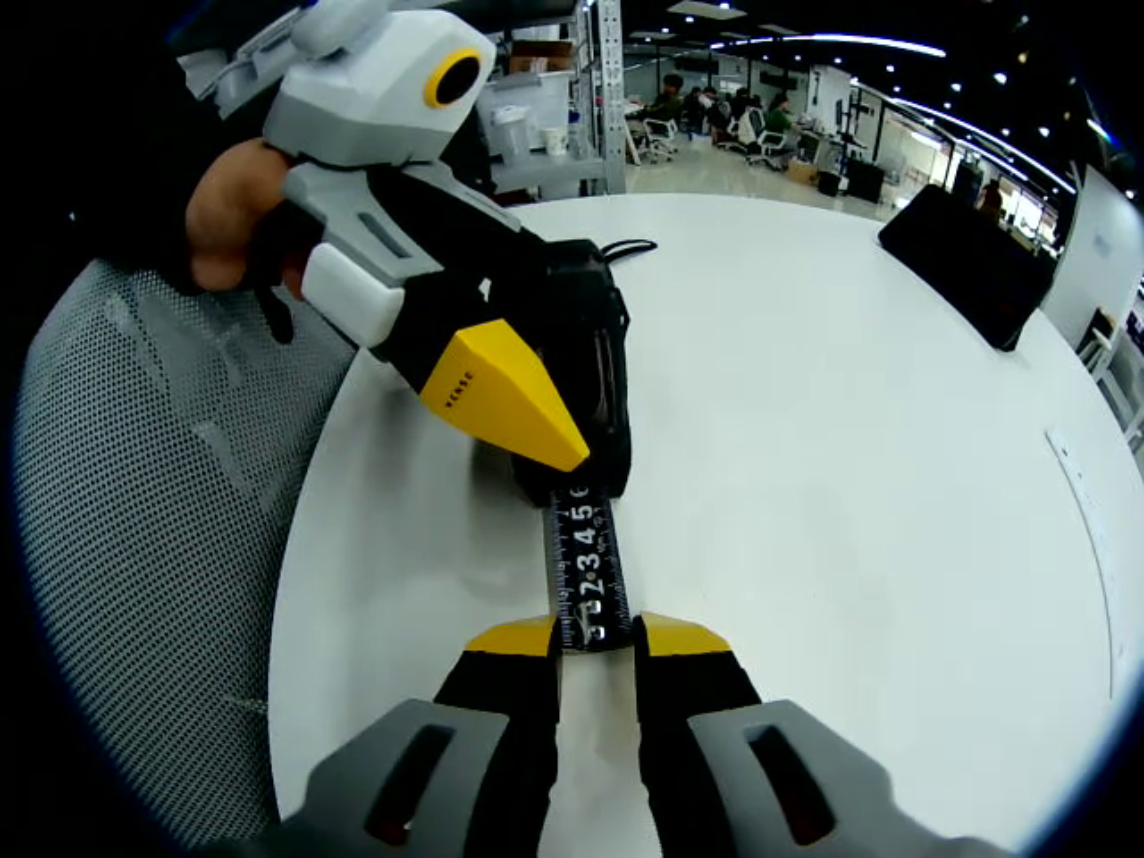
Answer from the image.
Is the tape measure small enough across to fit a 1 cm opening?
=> no
